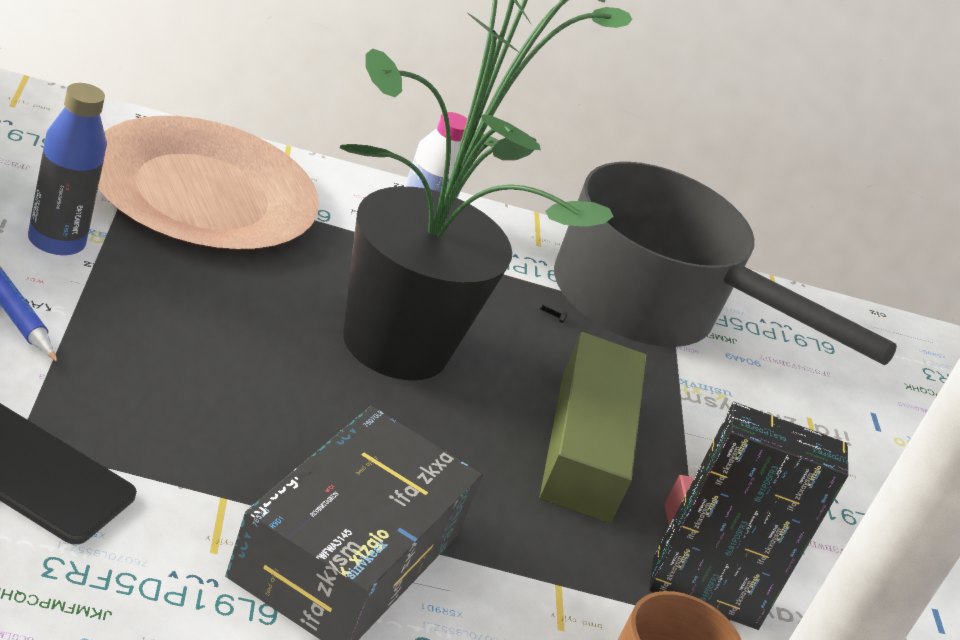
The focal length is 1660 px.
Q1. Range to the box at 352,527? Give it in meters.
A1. 1.12m

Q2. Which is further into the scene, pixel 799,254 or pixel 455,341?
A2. Pixel 799,254

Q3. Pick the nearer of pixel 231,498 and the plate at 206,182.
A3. Pixel 231,498

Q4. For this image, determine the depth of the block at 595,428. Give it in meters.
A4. 1.32m

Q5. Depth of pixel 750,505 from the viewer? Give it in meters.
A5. 1.20m

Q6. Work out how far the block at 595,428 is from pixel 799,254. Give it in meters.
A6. 0.75m

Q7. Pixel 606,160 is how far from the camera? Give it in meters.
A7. 1.92m

